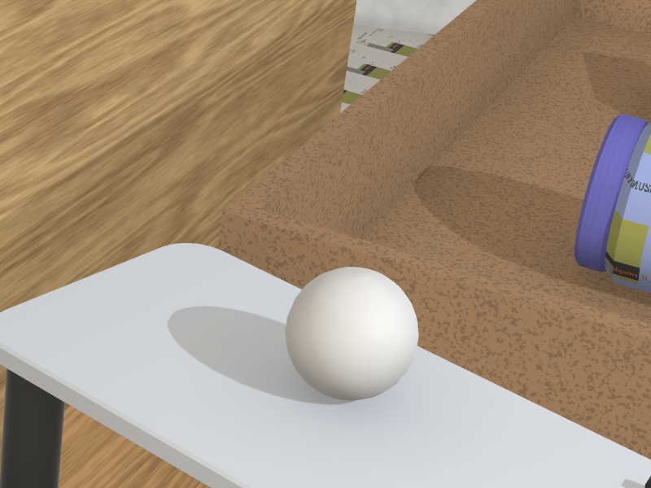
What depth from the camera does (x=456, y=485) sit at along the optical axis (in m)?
0.51

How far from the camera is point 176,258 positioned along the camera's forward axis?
0.62 metres

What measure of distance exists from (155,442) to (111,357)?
0.05 meters

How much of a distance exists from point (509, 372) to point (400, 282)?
5.3 centimetres

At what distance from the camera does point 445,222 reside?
845mm

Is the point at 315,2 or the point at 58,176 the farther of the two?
the point at 315,2

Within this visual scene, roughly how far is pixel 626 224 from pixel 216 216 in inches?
20.70

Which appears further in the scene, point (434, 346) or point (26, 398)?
point (434, 346)

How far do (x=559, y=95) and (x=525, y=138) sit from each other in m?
0.08

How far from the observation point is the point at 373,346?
1.714ft

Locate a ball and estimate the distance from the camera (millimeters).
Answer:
(351, 333), 521 millimeters

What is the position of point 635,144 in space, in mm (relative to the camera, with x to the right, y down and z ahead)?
(142, -46, 773)

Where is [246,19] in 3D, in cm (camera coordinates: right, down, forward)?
(-5.5, -15.8, 118.7)

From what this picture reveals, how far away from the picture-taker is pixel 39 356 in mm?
546

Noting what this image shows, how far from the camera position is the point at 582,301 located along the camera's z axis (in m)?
0.79

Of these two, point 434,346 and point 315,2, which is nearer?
point 434,346

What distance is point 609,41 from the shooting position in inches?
45.02

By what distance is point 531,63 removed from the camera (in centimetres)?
108.2
